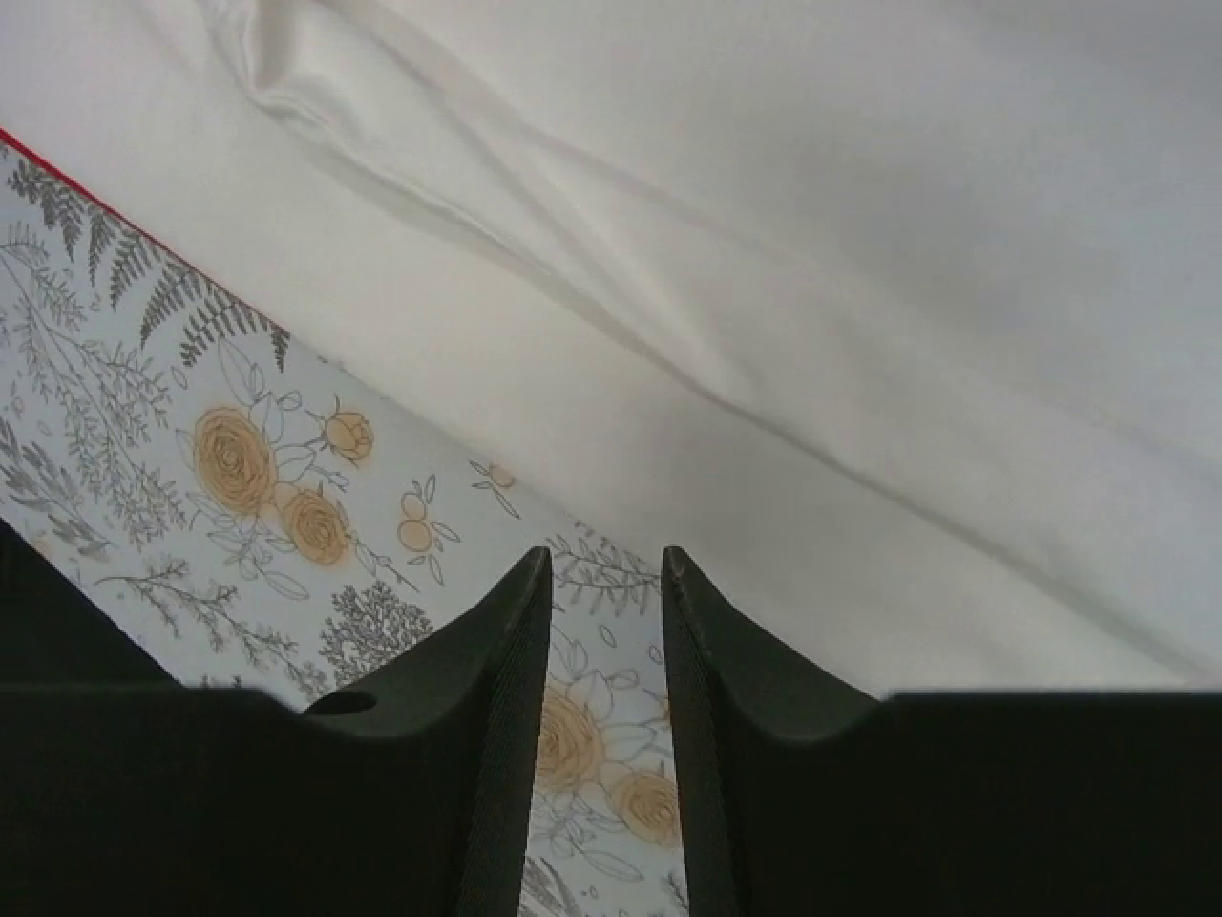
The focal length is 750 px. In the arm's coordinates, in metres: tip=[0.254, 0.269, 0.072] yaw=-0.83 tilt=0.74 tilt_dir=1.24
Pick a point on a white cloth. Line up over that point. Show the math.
White cloth: pixel (821, 291)
Going straight down, the gripper lands at: (691, 493)
Offset right in the image ~ 0.030 m
Offset up in the image ~ 0.052 m
Image right, in the arm's axes = (cos(yaw), sin(yaw)) = (cos(-0.83), sin(-0.83)) = (0.675, -0.738)
Image up, in the arm's axes = (-sin(yaw), cos(yaw)) = (0.738, 0.675)
Move = offset right * image right + offset up * image up = 0.030 * (0.675, -0.738) + 0.052 * (0.738, 0.675) = (0.059, 0.013) m
Goal = tip + move = (0.254, 0.269) + (0.059, 0.013) = (0.313, 0.282) m
Distance to move = sqrt(0.059**2 + 0.013**2) = 0.060 m
Lined up before the move (within 0.02 m)? 0.060 >= 0.02, so no
